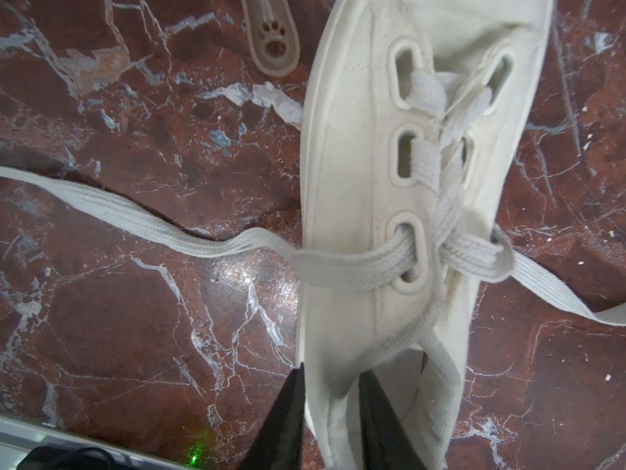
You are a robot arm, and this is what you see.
- Tell me how far into the scene the spot at pixel 151,64 sits, measured from the camera. Roughly is fine.
- I'd say 14cm.
- how far is the spot at pixel 523,58 from the spot at pixel 547,62 in real life
Roughly is fine.
- Approximately 7cm.
- So how far away from us is the spot at pixel 523,58 in this picture? Roughly is fine.
- The depth is 10cm.
